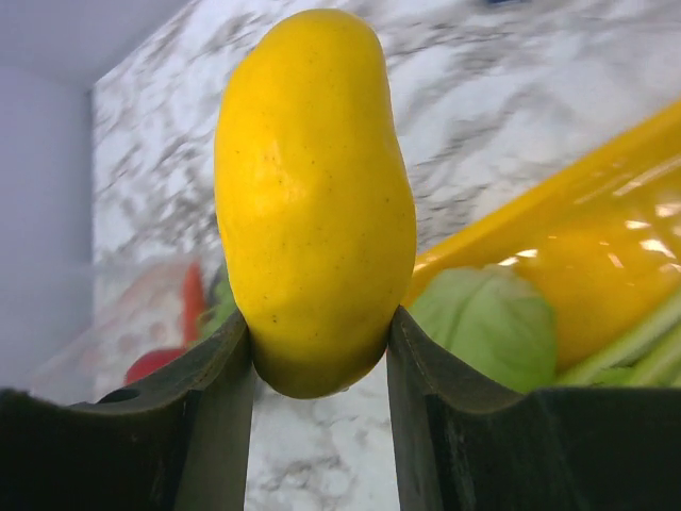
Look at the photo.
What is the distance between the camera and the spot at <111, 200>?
Along the camera's viewing axis, the spot at <111, 200> is 0.715m out.

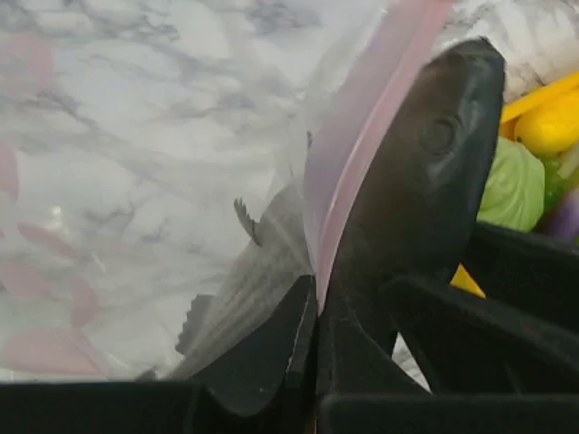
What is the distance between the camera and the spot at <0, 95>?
Along the camera's viewing axis, the spot at <0, 95> is 0.359m out.

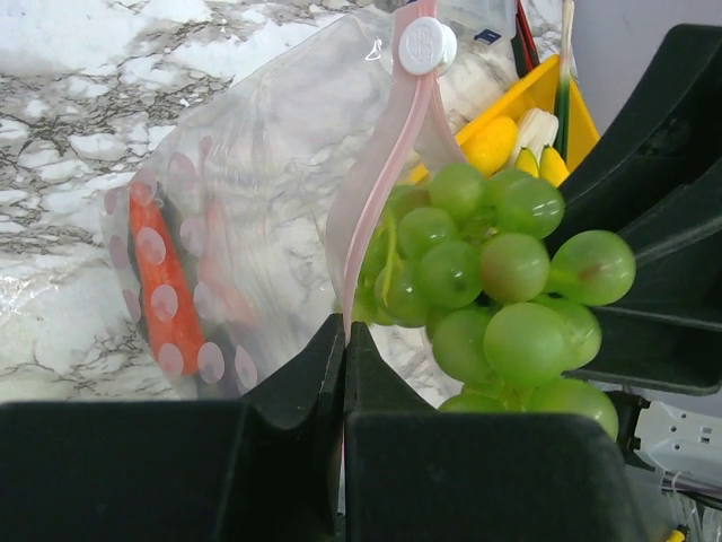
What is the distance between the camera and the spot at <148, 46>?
Along the camera's viewing axis, the spot at <148, 46> is 0.383m out.

